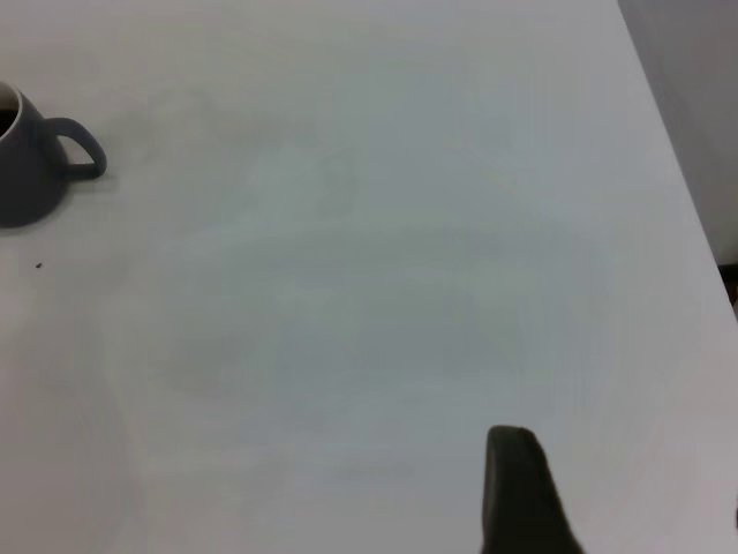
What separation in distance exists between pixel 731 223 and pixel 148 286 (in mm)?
1113

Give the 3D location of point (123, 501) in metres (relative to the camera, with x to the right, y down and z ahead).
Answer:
(-0.154, 0.141, 0.457)

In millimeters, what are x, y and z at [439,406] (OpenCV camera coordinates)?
(54, 87, 490)

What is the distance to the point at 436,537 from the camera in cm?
44.7

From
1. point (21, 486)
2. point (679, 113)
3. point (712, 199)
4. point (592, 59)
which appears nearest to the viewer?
point (21, 486)

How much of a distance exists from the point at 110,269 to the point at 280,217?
0.138 m

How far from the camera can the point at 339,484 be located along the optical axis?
0.463 metres

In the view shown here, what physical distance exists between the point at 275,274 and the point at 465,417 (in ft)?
0.591

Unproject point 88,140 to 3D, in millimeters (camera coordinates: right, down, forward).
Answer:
(-217, -113, 560)

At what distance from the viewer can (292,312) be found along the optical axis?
0.526 metres

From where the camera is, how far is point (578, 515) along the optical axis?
17.91 inches

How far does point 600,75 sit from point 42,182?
49.2 cm

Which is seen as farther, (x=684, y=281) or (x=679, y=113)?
(x=679, y=113)

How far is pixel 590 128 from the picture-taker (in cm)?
61.8

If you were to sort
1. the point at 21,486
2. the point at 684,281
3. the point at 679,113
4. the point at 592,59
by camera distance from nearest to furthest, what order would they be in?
the point at 21,486 < the point at 684,281 < the point at 592,59 < the point at 679,113

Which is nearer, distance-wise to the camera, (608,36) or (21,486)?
(21,486)

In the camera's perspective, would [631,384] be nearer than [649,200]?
Yes

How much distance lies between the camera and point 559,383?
0.500 m

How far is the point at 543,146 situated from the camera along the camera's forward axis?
1.995 ft

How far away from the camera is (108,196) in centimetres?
57.9

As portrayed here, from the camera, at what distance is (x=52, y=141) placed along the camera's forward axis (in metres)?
0.555

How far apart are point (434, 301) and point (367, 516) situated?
0.542ft

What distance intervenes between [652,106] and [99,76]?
0.498 meters
